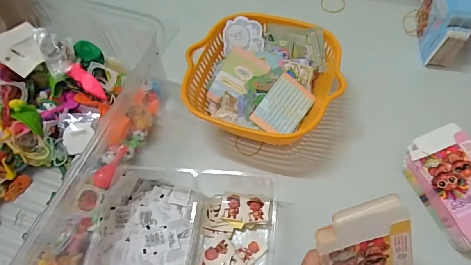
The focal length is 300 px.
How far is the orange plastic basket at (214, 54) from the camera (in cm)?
45.1
